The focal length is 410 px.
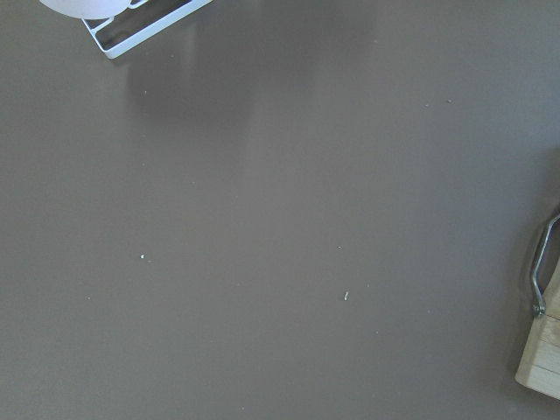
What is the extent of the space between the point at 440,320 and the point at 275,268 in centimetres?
15.7

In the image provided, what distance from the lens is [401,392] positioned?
1.186 feet

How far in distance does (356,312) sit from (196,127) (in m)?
0.225

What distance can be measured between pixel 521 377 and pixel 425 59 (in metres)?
0.303

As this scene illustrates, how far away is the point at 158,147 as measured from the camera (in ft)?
1.240

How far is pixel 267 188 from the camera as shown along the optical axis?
376 millimetres

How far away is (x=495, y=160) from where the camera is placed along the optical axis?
38.3cm

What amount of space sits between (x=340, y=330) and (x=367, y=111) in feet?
0.670

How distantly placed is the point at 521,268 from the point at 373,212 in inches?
5.72

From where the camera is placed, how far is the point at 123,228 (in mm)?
370

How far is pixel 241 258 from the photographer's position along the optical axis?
37.0 cm

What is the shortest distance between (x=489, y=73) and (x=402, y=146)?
11.4 centimetres

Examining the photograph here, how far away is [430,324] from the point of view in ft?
1.206

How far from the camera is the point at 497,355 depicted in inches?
14.42

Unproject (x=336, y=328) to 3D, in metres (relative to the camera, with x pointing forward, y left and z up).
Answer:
(0.366, -0.050, -0.104)

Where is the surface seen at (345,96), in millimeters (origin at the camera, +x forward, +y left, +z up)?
(386, -61, 110)

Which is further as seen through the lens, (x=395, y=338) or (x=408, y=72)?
(x=408, y=72)

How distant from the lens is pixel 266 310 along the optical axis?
0.366m

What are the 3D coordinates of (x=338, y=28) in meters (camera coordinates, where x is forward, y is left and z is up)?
(0.392, -0.056, 0.178)
